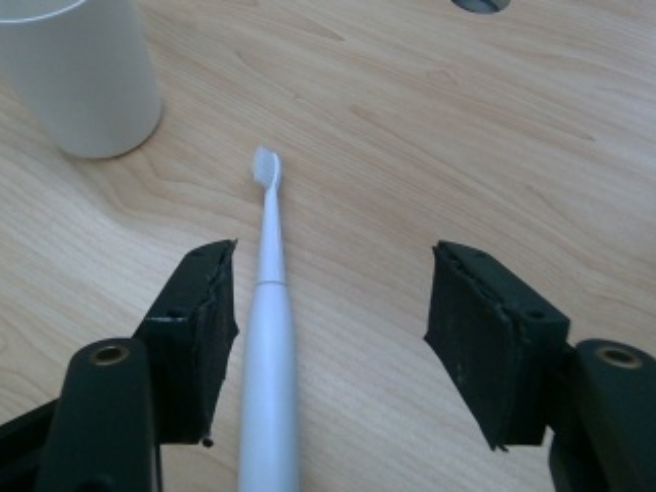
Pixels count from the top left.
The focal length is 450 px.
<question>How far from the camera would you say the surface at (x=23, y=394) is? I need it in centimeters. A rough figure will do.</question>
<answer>20</answer>
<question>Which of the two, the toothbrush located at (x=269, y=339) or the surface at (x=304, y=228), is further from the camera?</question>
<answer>surface at (x=304, y=228)</answer>
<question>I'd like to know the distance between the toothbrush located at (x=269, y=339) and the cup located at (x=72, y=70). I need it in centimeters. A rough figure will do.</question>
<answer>15</answer>
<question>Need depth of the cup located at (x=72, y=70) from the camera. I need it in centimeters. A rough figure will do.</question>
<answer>20</answer>
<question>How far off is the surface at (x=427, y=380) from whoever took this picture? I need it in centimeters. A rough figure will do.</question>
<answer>22</answer>
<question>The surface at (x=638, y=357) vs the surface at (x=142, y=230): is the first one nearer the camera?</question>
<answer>Yes.</answer>
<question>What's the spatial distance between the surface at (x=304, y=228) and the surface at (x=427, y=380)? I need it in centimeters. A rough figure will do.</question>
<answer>10</answer>
